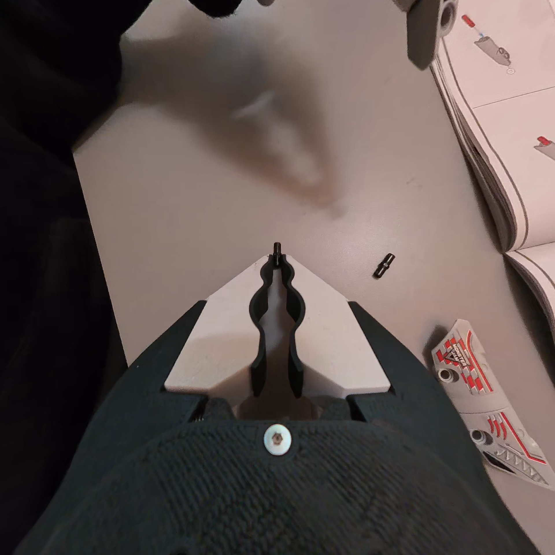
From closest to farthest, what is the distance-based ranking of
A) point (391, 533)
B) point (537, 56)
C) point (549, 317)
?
point (391, 533), point (549, 317), point (537, 56)

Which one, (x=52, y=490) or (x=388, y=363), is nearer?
(x=388, y=363)

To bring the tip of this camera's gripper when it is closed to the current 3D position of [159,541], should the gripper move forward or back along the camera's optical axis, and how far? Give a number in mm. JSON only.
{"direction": "back", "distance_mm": 115}

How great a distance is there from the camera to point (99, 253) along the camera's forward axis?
186 mm

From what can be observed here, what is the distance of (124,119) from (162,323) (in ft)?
0.55

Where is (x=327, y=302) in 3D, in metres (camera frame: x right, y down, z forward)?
(0.020, 0.010, 0.094)

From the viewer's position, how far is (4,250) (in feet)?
0.49

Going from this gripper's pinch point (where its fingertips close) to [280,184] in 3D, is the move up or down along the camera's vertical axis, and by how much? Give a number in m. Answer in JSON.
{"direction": "up", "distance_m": 0.051}

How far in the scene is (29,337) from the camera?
0.485 ft

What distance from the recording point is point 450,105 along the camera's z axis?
15.2 centimetres

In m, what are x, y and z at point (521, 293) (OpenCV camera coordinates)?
(0.141, 0.009, 0.134)

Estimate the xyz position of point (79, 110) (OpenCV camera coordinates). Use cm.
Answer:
(-15.4, -13.0, 18.1)

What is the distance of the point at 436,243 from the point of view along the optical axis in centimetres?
14.4

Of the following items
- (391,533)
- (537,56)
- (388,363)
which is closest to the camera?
(391,533)

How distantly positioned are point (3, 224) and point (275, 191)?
0.592 feet

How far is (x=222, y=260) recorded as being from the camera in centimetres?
16.2

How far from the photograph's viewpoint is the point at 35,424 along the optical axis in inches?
5.64

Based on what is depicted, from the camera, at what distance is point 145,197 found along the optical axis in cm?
17.7

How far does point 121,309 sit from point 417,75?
0.867ft

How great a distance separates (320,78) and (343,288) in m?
0.15

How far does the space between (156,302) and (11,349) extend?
82 millimetres

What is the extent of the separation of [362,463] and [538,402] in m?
0.15

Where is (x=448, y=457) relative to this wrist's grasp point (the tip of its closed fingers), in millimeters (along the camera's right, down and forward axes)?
(37, 53, -102)

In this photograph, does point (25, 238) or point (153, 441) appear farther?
point (25, 238)

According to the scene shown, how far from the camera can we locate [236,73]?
0.591ft

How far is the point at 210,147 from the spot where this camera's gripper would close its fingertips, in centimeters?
10.0

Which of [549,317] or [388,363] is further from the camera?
[549,317]
